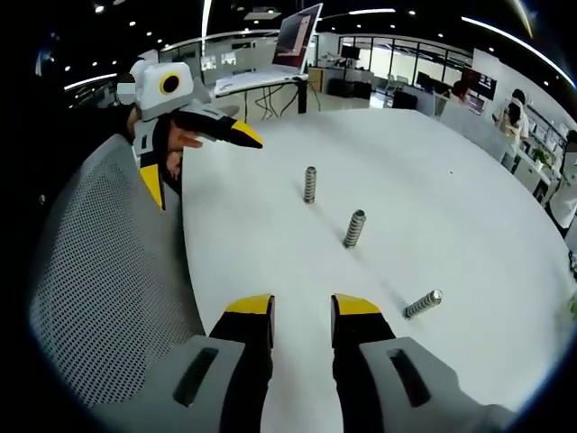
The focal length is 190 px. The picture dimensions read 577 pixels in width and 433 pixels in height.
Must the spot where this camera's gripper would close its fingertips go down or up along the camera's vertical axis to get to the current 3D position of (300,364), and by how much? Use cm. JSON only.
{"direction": "down", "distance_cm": 7.7}

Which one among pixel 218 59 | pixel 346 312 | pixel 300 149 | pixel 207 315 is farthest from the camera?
pixel 218 59

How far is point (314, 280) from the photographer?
0.660 feet

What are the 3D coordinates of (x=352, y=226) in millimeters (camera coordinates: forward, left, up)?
(208, -63, -14)

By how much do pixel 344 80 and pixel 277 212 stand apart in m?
4.75

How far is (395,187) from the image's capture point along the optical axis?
32.1cm

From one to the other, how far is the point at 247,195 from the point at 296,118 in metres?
0.41

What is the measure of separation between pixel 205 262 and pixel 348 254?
0.586ft

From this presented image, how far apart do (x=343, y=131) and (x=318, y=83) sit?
4469 millimetres

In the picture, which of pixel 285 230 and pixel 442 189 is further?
pixel 442 189

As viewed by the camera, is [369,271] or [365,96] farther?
[365,96]

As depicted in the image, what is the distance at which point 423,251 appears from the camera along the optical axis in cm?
22.1

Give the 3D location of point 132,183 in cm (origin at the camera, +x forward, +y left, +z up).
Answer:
(21.4, 25.3, 4.8)

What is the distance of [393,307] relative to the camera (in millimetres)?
172

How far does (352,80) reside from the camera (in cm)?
370.2

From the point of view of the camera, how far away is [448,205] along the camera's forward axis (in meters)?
0.29

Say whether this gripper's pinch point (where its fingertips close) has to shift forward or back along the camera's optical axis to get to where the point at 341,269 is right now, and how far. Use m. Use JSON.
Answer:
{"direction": "forward", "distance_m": 0.085}

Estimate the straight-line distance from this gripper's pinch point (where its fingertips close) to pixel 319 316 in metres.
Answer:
0.07

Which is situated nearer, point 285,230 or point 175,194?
point 285,230

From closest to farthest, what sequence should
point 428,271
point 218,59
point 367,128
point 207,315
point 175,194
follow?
point 207,315 → point 428,271 → point 175,194 → point 367,128 → point 218,59

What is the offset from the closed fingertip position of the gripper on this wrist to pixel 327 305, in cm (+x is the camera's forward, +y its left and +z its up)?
(5.5, -2.9, -3.2)

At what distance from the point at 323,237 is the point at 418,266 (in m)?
0.14

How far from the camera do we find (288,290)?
194 mm

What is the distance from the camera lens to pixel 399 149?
443mm

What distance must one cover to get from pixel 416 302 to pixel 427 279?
0.201 feet

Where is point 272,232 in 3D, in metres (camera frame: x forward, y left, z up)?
(0.251, 0.031, -0.023)

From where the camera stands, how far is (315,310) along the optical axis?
17.7 centimetres
